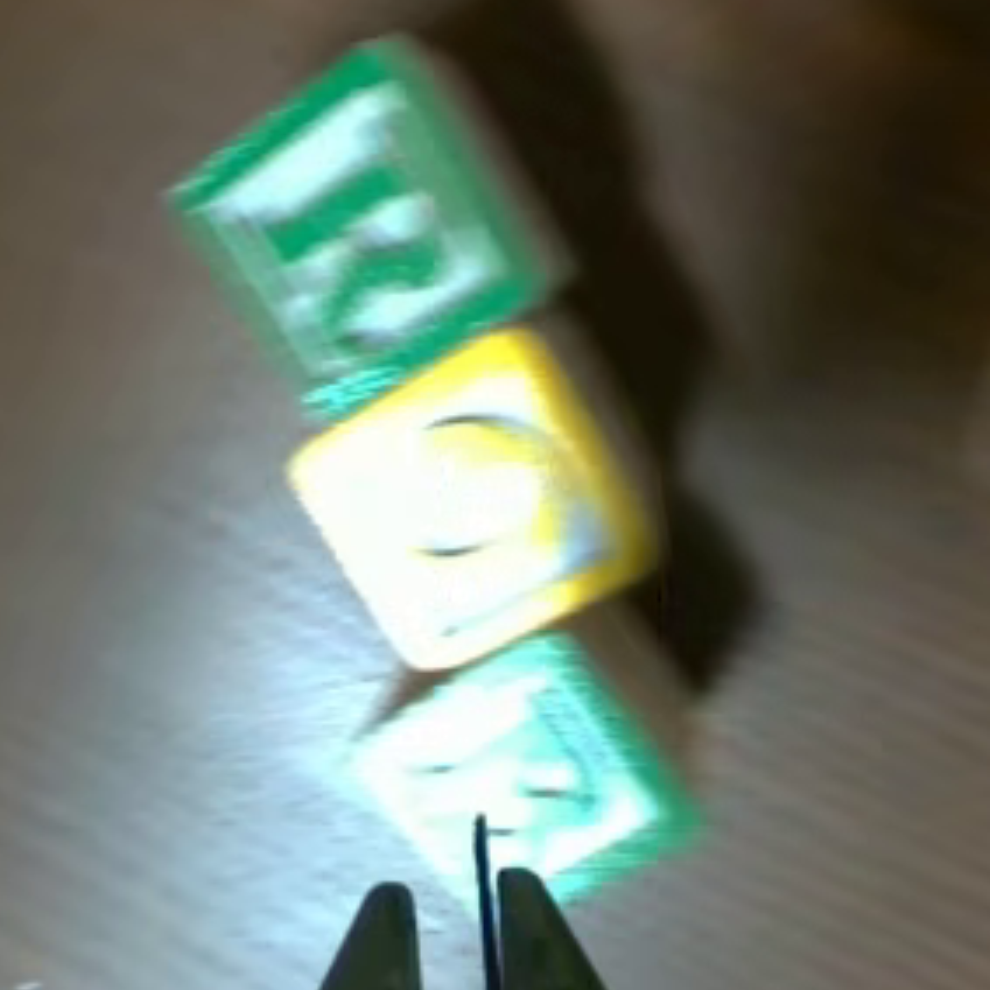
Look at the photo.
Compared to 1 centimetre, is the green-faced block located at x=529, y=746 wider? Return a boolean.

True

